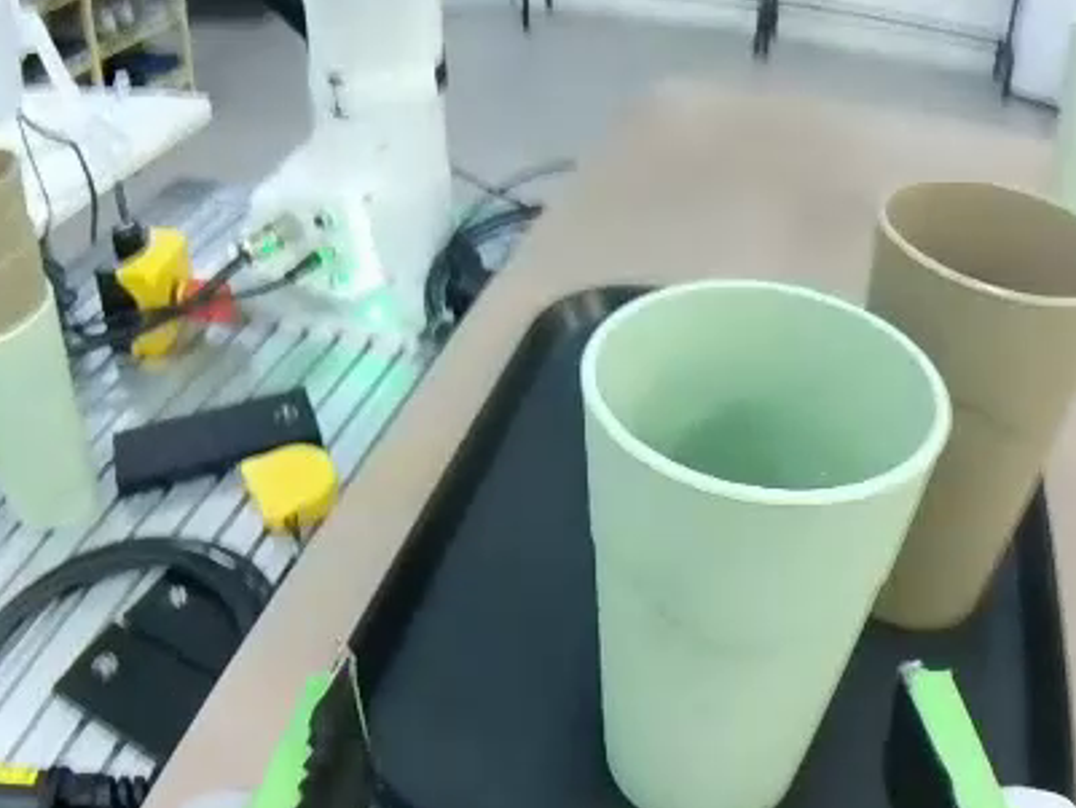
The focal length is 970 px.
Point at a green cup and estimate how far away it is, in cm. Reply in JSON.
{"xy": [755, 532], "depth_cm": 19.9}
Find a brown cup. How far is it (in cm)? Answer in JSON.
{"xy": [988, 385], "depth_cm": 28.7}
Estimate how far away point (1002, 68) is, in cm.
368.2
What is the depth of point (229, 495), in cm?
61.9
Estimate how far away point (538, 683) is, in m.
0.341
